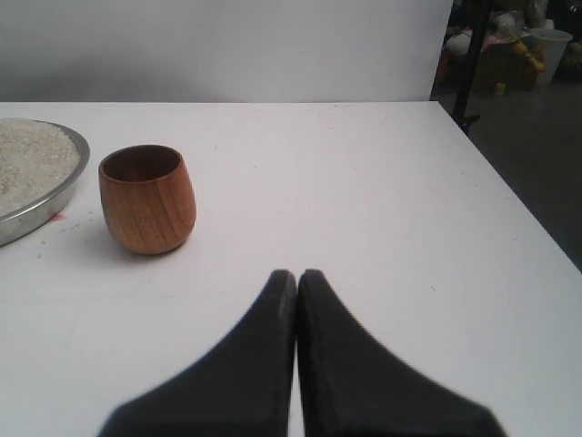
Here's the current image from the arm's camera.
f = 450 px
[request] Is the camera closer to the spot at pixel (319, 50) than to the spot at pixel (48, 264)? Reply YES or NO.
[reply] NO
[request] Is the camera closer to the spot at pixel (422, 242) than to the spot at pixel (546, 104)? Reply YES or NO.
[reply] YES
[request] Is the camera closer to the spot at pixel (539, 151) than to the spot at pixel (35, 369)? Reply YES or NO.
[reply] NO
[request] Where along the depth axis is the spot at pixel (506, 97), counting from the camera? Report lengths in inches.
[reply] 116.8 inches
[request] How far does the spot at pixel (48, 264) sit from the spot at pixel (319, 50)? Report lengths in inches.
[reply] 18.4 inches
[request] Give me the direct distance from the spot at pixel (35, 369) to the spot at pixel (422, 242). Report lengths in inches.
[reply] 12.7 inches
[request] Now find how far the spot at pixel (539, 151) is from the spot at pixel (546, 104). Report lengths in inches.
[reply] 29.3 inches
